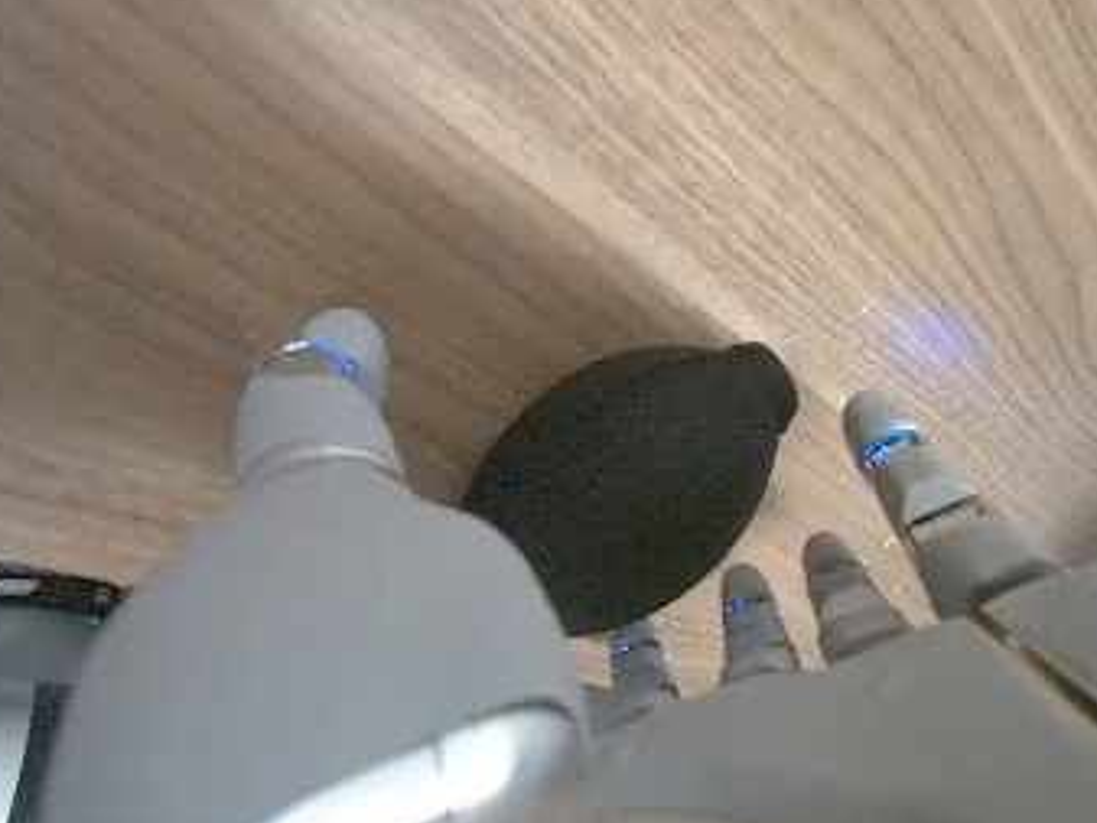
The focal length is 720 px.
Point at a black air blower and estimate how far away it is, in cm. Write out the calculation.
Pixel: (626, 489)
Edges: (570, 375), (726, 555)
Span in pixels = √((726 − 570)² + (555 − 375)²) = 238 px
Real span ≈ 5.1 cm
Distance from the camera = focal length × real span ÷ span in pixels = 720 × 5.1 ÷ 238 = 15.4 cm
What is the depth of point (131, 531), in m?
0.145
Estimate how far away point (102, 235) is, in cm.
12.5
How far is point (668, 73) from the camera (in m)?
0.165
